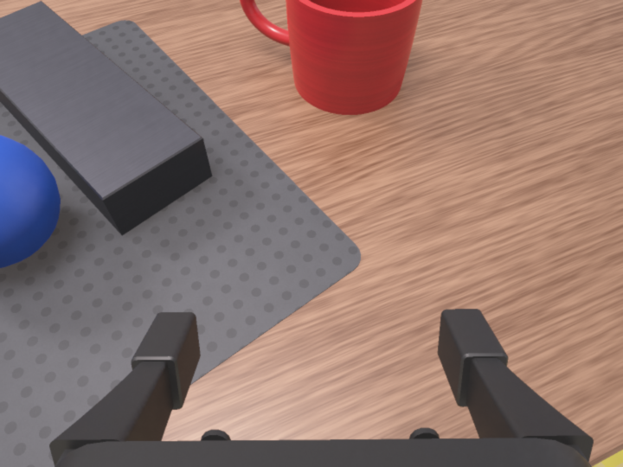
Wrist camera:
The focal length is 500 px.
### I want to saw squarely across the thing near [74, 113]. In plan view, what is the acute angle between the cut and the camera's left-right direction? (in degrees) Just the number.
44

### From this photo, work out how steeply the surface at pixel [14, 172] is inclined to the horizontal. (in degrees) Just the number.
50

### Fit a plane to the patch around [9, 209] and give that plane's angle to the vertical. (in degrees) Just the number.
27

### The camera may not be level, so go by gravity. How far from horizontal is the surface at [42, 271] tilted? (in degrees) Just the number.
0

